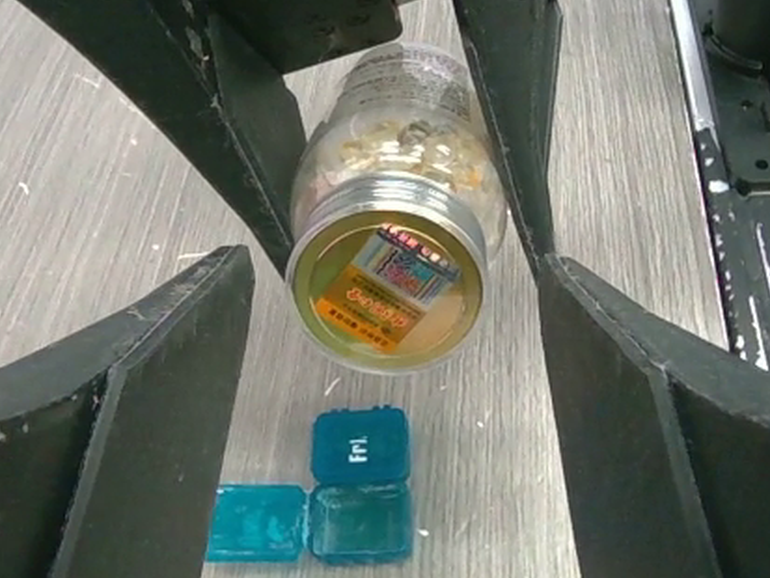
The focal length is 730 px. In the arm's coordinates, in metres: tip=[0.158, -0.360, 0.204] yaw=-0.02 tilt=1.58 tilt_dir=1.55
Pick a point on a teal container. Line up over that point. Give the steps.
Teal container: at (360, 495)
Spot straight below the gripper: (392, 265)
Error right in the picture: about -0.049 m
Error up in the picture: about 0.006 m, after correcting for the viewing angle (in raw pixels, the point is below the landing spot)
Picture right, in the arm's axes = (cos(yaw), sin(yaw)) = (cos(-0.02), sin(-0.02)) = (1.000, -0.020)
Picture up, in the arm's axes = (-sin(yaw), cos(yaw)) = (0.020, 1.000)
Move = error right * picture right + error up * picture up = -0.049 * (1.000, -0.020) + 0.006 * (0.020, 1.000) = (-0.049, 0.007) m
Goal = tip + move = (0.158, -0.360) + (-0.049, 0.007) = (0.109, -0.353) m
Length of the move = sqrt((-0.049)^2 + 0.007^2) = 0.049 m
Lined up before moving (within 0.02 m)? 0.049 >= 0.02, so no
